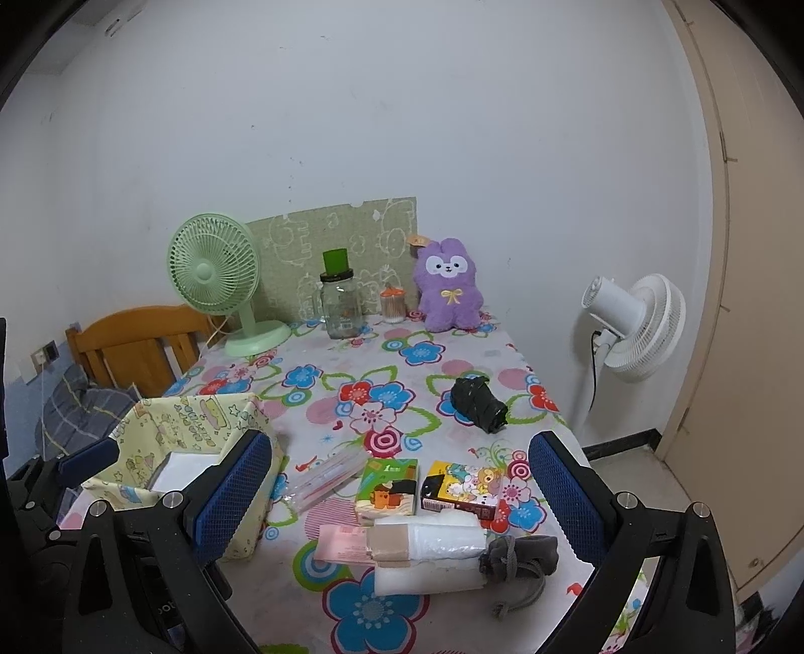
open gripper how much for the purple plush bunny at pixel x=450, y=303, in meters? Approximately 0.120 meters.
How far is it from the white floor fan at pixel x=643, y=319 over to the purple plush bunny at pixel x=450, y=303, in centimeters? Around 48.0 centimeters.
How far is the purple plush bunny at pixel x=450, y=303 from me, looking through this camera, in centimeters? It's about 62.9 centimeters away.
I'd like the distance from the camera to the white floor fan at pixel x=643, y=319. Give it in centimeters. 56.8 centimeters from the camera.
